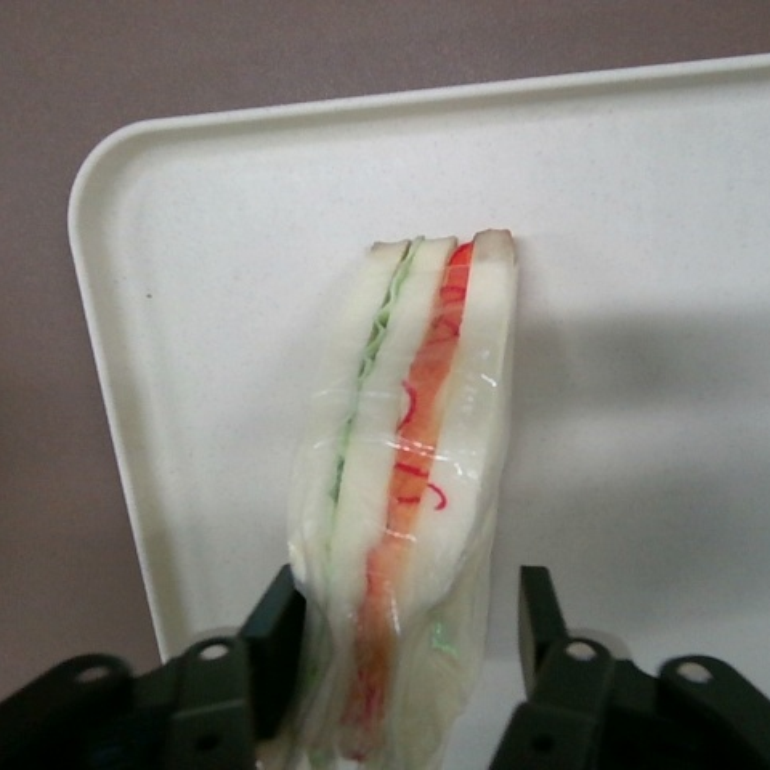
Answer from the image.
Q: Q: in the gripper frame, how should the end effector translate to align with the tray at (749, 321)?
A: Right: 4.1 inches and up: 2.7 inches
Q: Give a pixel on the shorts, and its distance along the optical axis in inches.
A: No shorts in view
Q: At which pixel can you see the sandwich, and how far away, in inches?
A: (413, 480), 5.3 inches
